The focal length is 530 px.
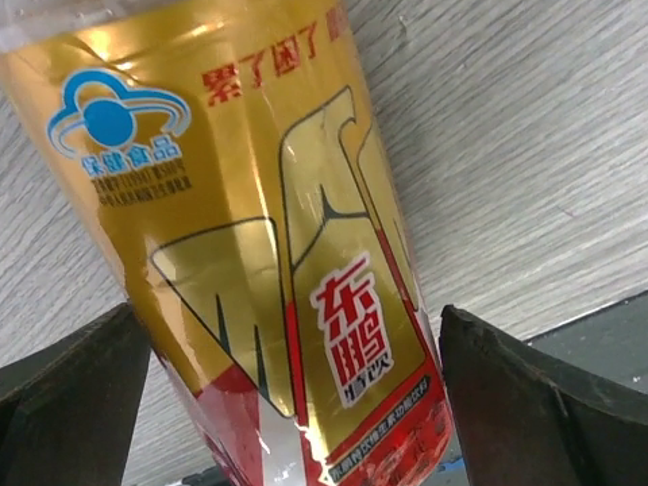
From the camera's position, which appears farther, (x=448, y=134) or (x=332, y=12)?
(x=448, y=134)

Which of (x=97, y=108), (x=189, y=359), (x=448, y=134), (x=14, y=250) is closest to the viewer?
(x=97, y=108)

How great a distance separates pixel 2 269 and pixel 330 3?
0.516ft

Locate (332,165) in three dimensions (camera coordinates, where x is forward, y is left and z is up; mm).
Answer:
(98, -2, 14)

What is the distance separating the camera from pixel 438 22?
0.118 meters

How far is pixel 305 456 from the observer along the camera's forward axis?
0.378ft

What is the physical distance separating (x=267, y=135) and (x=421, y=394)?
0.074 meters

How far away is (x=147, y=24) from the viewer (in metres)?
0.078

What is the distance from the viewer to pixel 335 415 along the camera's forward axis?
11.4cm

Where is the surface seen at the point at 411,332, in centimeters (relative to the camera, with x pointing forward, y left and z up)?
(12.1, -2.0, -2.1)

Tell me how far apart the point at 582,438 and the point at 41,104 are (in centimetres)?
9.9

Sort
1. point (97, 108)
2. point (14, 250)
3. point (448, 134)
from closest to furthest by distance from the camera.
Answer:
1. point (97, 108)
2. point (448, 134)
3. point (14, 250)

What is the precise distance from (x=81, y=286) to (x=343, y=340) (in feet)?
0.398

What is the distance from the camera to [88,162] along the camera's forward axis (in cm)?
9.0

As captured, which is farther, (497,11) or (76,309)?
(76,309)

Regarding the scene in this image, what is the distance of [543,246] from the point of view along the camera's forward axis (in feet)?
0.526

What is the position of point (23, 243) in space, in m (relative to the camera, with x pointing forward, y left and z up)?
(0.175, 0.102, 0.000)

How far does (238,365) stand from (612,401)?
0.066 metres

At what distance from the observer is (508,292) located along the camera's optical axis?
17.5 cm

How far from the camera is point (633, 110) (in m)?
0.129

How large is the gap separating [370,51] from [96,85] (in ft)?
0.215

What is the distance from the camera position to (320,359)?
4.25 inches

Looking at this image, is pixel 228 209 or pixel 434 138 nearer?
pixel 228 209
